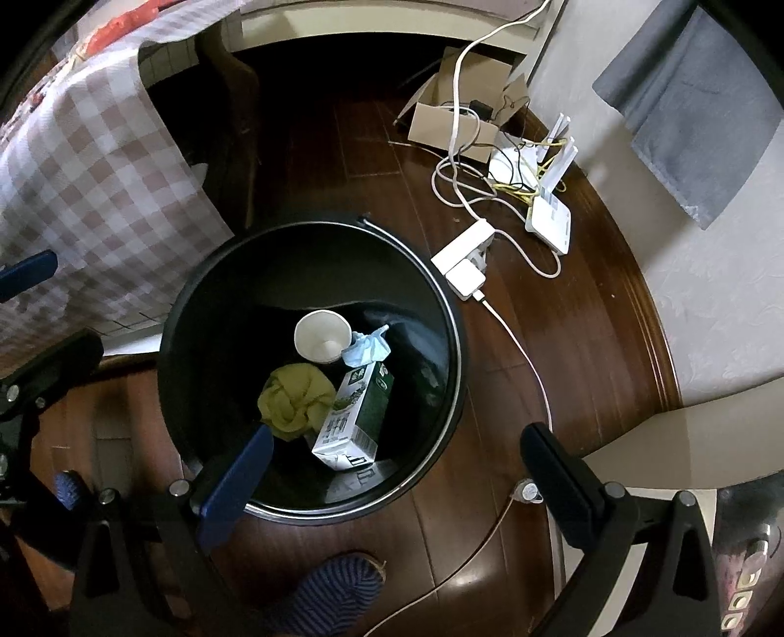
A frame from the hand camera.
Hit the black trash bin at (235, 315) from its right side, as seen in the image: would it move toward the picture's middle?
[1] yes
[2] no
[2]
Which side of the frame, right or left, holds the black trash bin at (235, 315)?
[1] left
[2] right
[1]
